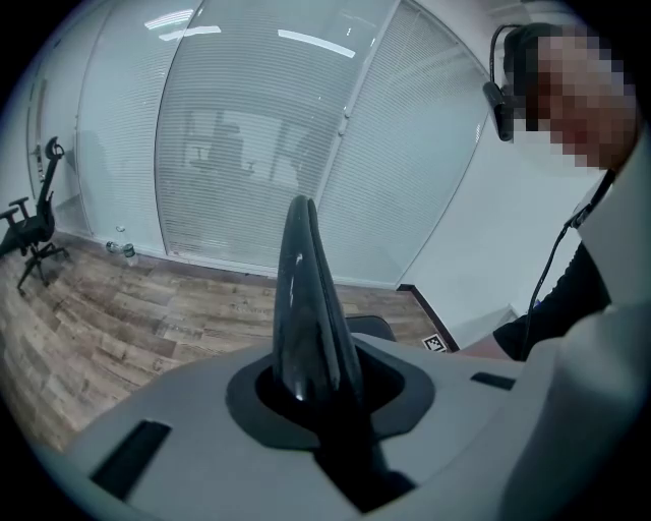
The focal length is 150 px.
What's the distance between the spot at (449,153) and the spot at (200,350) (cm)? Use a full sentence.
A string stretched from the spot at (449,153) to the spot at (200,350) would measure 207.1 centimeters.
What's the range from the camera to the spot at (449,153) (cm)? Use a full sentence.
The depth of the spot at (449,153) is 84.0 centimeters.
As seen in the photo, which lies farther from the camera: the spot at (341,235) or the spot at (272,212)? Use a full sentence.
As for the spot at (341,235) and the spot at (272,212), the farther away is the spot at (341,235).
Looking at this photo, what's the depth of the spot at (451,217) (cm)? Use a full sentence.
Looking through the camera, the spot at (451,217) is about 115.9 centimeters away.
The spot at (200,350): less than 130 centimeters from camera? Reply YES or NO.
YES
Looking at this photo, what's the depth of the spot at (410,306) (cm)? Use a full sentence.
By my estimate, the spot at (410,306) is 150.3 centimeters from the camera.
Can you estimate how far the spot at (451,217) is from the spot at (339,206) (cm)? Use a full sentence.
distance from the spot at (339,206) to the spot at (451,217) is roughly 107.3 centimeters
